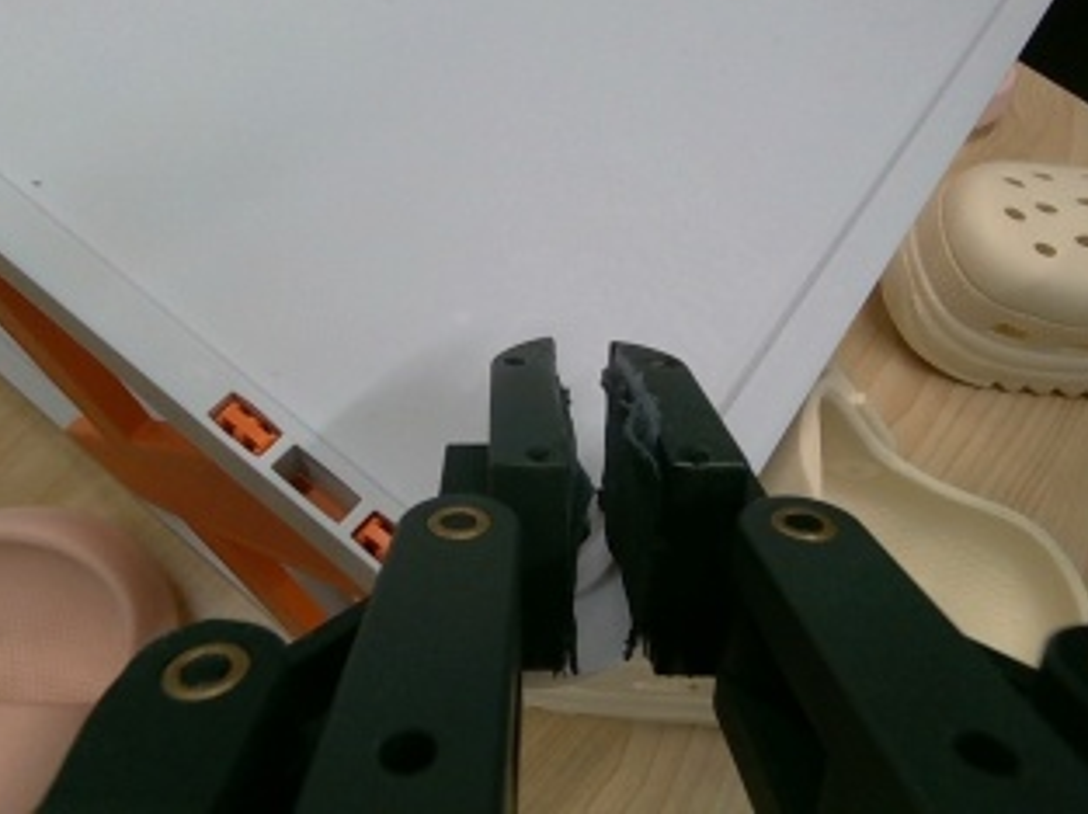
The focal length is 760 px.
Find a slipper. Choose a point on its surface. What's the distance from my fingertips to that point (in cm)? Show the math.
Where the fingertips would meet: at (575, 410), depth ≈ 11.2 cm
Slipper: at (1061, 283), depth ≈ 30.4 cm
Ahead = object depth − fingertip depth = 30.4 − 11.2 = 19.2 cm
Right of the fingertips ≈ 21.5 cm
Down from the fingertips ≈ -4.8 cm
Straight-line distance = √(ahead² + right² + down²) = √(19.2² + 21.5² + (-4.8)²) = 29.2 cm
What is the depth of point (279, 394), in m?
0.096
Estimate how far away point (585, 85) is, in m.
0.144
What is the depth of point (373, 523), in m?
0.088
